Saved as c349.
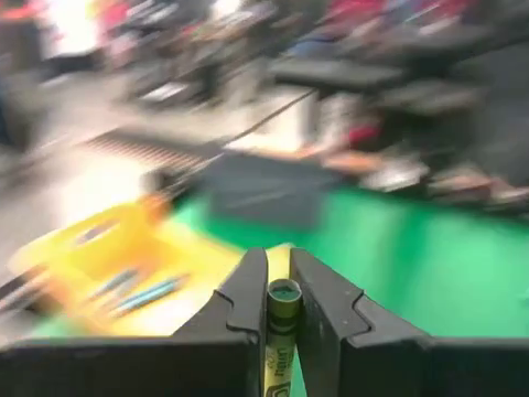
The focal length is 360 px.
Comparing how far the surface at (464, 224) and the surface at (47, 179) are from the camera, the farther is the surface at (47, 179).
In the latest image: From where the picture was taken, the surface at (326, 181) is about 0.478 meters away.
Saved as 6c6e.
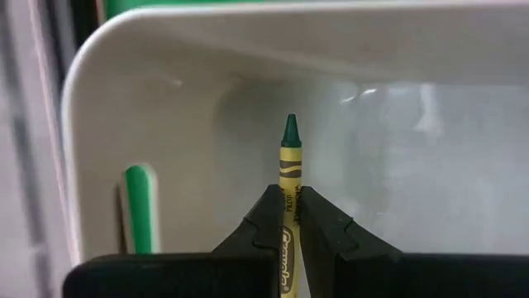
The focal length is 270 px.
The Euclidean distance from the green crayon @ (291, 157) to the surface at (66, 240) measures 0.166 meters.
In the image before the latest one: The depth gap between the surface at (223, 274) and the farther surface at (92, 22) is 3.818 meters.
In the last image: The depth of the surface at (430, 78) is 0.116 meters.
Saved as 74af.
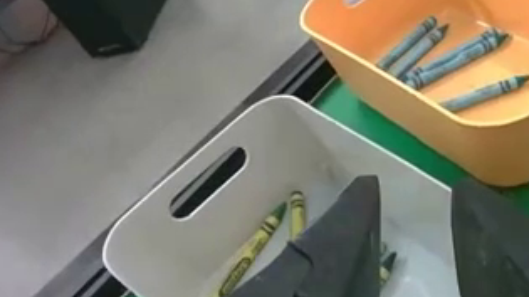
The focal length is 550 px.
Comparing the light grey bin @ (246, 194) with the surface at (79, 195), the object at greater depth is the surface at (79, 195).
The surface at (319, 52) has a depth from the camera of 0.461 meters.
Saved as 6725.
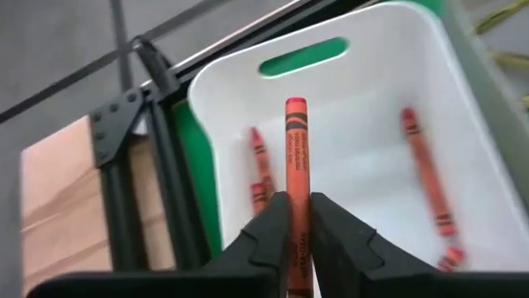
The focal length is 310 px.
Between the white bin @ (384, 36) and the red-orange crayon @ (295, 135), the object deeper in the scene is the white bin.
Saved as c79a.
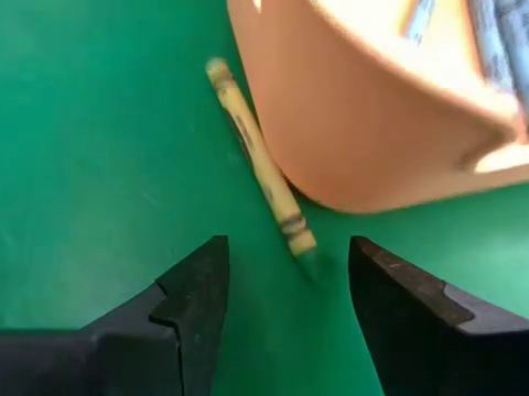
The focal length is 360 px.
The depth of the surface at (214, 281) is 0.084 meters.
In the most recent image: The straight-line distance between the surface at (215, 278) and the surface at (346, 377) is 0.055 meters.
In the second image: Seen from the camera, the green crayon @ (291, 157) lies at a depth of 0.095 meters.
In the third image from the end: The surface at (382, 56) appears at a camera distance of 0.433 meters.
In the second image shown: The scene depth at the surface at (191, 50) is 0.076 meters.
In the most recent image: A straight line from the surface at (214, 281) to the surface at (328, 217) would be 0.057 meters long.
